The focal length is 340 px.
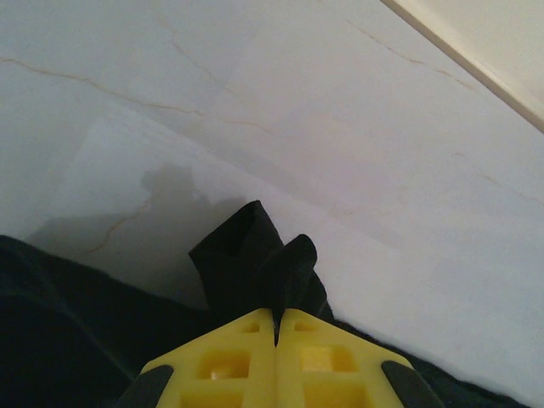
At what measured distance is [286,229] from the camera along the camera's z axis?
0.252 metres

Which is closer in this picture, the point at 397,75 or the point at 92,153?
the point at 92,153

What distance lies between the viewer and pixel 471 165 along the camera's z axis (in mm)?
300

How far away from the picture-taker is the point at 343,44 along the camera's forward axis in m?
0.257

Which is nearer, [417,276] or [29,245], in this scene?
[29,245]

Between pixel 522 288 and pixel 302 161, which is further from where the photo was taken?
pixel 522 288

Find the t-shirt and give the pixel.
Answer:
[246,263]

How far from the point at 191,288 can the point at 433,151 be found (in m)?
0.228

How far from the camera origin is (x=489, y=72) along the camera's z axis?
0.288 metres

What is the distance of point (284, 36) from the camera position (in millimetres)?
243

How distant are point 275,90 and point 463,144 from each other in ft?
0.585

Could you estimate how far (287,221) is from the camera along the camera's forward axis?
0.253 m

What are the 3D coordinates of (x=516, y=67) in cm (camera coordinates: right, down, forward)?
(20.0, -11.2, 27.2)

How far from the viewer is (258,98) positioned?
241 millimetres

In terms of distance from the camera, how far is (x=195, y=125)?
0.230m

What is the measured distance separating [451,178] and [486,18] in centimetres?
12.5

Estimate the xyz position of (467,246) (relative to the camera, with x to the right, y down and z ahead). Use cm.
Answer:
(17.8, 4.0, 30.4)

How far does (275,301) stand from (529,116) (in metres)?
0.347
